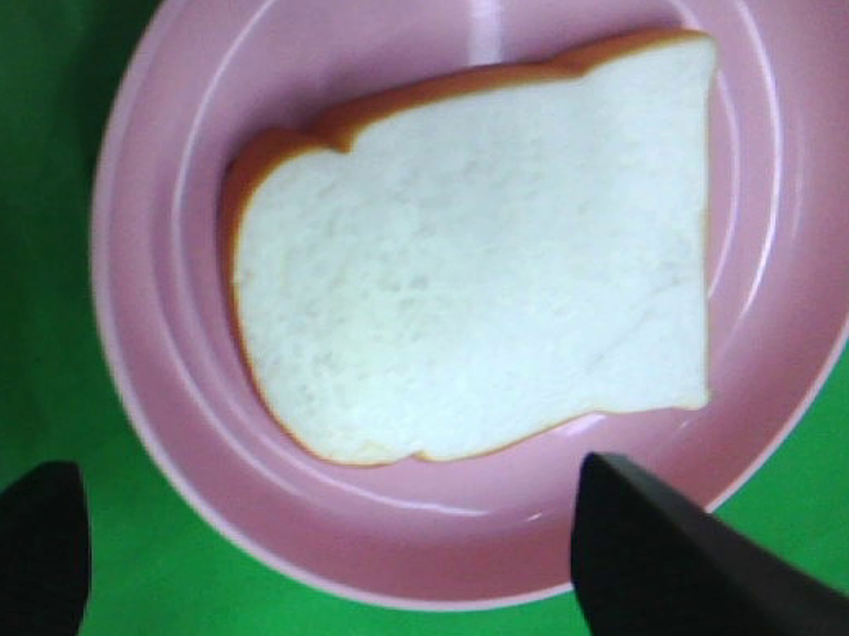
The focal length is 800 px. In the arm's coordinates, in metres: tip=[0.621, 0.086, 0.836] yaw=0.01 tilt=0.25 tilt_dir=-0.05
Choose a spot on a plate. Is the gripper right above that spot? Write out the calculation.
Plate: pixel (269, 35)
Where the gripper would land: (241, 312)
Gap right in the picture ≈ 0.010 m
Gap up in the picture ≈ 0.062 m
Picture right, in the arm's axes = (cos(yaw), sin(yaw)) = (cos(0.01), sin(0.01)) = (1.000, 0.010)
Picture up, in the arm's axes = (-sin(yaw), cos(yaw)) = (-0.010, 1.000)
Move = gap right × picture right + gap up × picture up = 0.010 × (1.000, 0.010) + 0.062 × (-0.010, 1.000) = (0.009, 0.062) m
New position = tip + move = (0.621, 0.086) + (0.009, 0.062) = (0.630, 0.148) m
Length of the move = √(0.009² + 0.062²) = 0.063 m
Lined up (within 0.02 m)? 0.063 ≥ 0.02, so no
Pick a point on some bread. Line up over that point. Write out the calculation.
Bread: pixel (465, 257)
Where the gripper would land: (241, 312)
Gap right in the picture ≈ 0.056 m
Gap up in the picture ≈ 0.011 m
Picture right, in the arm's axes = (cos(yaw), sin(yaw)) = (cos(0.01), sin(0.01)) = (1.000, 0.010)
Picture up, in the arm's axes = (-sin(yaw), cos(yaw)) = (-0.010, 1.000)
Move = gap right × picture right + gap up × picture up = 0.056 × (1.000, 0.010) + 0.011 × (-0.010, 1.000) = (0.056, 0.012) m
New position = tip + move = (0.621, 0.086) + (0.056, 0.012) = (0.677, 0.098) m
Length of the move = √(0.056² + 0.012²) = 0.057 m
Lined up already (within 0.02 m)? 0.057 ≥ 0.02, so no
